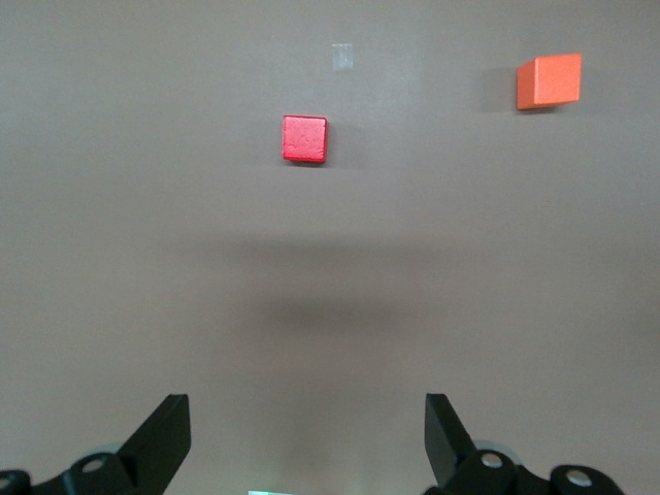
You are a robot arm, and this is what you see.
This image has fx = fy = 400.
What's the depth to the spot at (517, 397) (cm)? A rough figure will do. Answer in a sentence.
The spot at (517, 397) appears at a camera distance of 58 centimeters.

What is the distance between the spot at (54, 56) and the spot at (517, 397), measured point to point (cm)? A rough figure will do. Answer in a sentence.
A string stretched from the spot at (54, 56) to the spot at (517, 397) would measure 76 centimeters.

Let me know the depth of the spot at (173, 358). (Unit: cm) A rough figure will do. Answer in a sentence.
From the viewpoint of this photo, the spot at (173, 358) is 57 centimeters away.

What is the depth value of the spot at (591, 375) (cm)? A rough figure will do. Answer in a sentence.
From the viewpoint of this photo, the spot at (591, 375) is 57 centimeters away.

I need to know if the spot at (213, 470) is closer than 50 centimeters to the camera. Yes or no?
No.

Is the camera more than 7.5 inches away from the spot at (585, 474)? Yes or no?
No.

